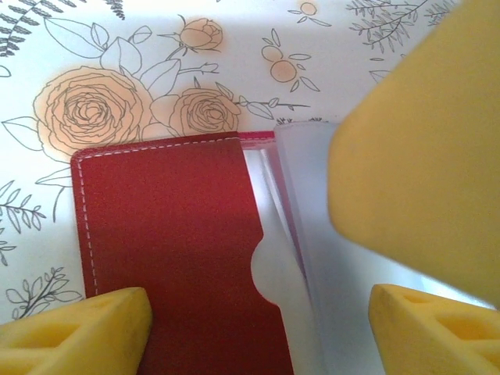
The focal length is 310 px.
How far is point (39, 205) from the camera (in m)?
0.099
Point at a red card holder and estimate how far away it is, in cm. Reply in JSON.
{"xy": [169, 222], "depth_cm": 10.4}
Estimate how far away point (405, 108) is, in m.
0.030
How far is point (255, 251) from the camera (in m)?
0.109
